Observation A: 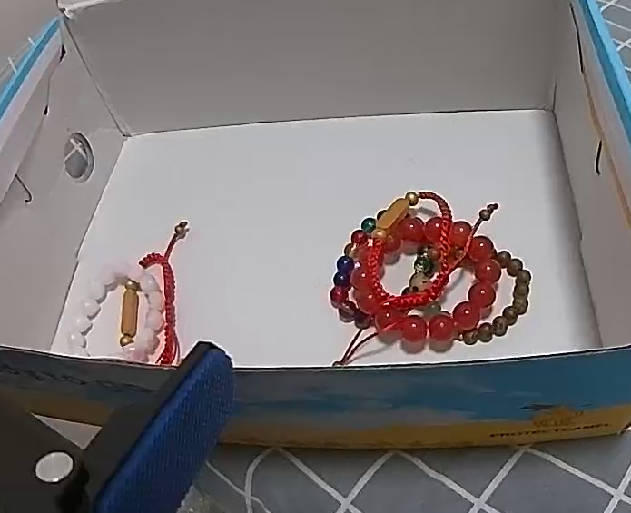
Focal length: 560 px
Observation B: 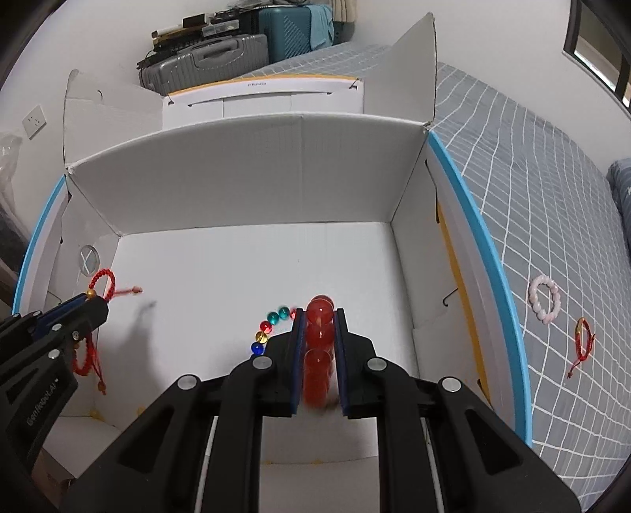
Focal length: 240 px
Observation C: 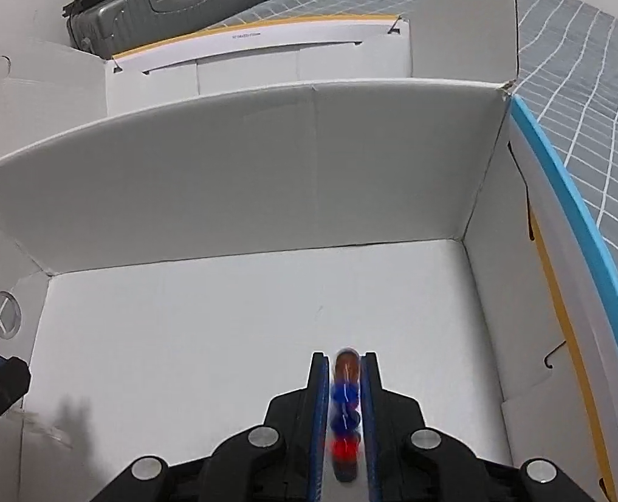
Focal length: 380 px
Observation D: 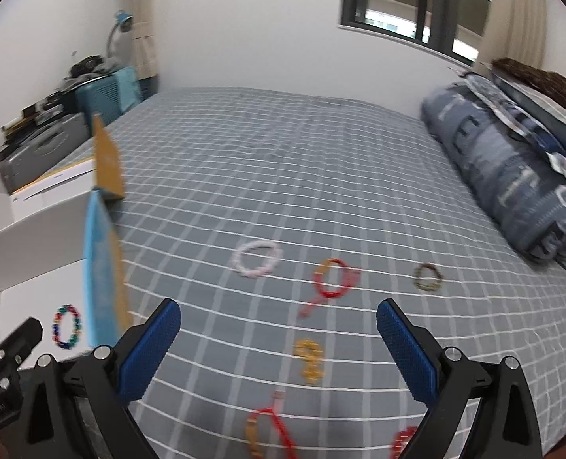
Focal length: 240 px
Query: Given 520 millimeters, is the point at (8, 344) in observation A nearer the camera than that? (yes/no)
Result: Yes.
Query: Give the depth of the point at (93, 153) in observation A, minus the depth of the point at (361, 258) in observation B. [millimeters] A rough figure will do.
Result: 157
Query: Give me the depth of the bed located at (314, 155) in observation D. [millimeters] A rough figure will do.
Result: 675
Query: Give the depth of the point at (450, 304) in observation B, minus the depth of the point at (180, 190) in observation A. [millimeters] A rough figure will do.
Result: -237
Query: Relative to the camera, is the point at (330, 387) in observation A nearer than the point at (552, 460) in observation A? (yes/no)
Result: Yes.
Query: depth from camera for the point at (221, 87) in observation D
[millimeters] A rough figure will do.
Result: 1069
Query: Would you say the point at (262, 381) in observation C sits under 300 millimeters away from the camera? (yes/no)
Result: Yes.
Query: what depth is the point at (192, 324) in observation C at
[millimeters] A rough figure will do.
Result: 222
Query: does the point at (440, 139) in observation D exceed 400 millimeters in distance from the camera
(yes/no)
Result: Yes.
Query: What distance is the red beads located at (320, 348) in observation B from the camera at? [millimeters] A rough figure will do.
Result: 105
